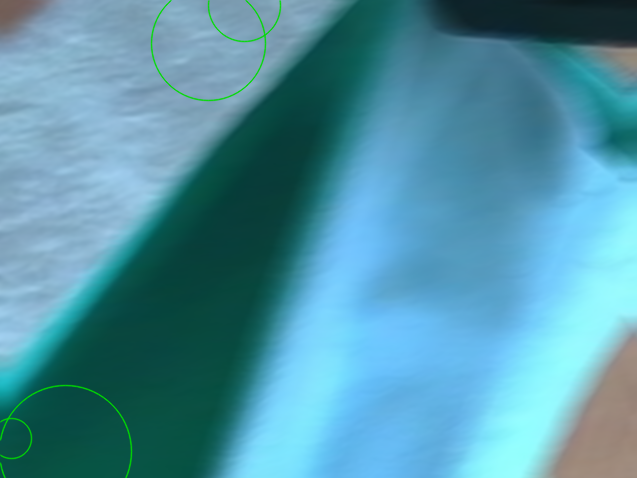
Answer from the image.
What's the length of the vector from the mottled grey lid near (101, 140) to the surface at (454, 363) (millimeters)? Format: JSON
{"result_mm": 99}
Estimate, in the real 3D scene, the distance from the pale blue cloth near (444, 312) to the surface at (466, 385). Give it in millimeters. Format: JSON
{"result_mm": 12}
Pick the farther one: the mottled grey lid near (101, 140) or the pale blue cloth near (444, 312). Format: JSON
{"result": "pale blue cloth"}
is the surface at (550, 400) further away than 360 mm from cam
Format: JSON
{"result": false}
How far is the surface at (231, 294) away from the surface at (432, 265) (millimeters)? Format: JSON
{"result_mm": 33}
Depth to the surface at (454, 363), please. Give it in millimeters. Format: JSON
{"result_mm": 156}
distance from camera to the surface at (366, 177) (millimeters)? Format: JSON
{"result_mm": 157}
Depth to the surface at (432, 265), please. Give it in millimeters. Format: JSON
{"result_mm": 160}
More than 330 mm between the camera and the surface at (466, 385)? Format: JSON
{"result": false}
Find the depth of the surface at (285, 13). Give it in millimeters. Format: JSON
{"result_mm": 82}
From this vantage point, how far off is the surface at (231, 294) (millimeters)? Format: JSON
{"result_mm": 157}
